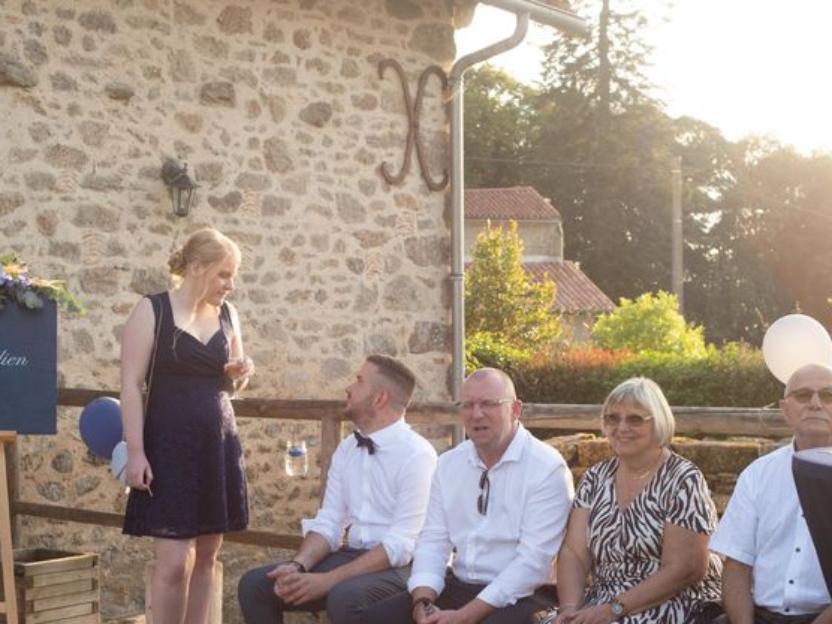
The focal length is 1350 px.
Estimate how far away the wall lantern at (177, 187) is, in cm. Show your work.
Opposite edges: (167, 157), (188, 215)
Real size ≈ 33.1 cm
Size in the image = √((188 − 167)² + (215 − 157)²) = 62 px
Distance from the camera = focal length × real size / size in the image = 1350 × 33.1 / 62 = 720.7 cm
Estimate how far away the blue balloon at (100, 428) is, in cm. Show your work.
Opposite edges: (101, 396), (101, 459)
Real size ≈ 24.5 cm
Size in the image = 459 − 396 = 63 px
Distance from the camera = focal length × real size / size in the image = 1350 × 24.5 / 63 = 525.0 cm
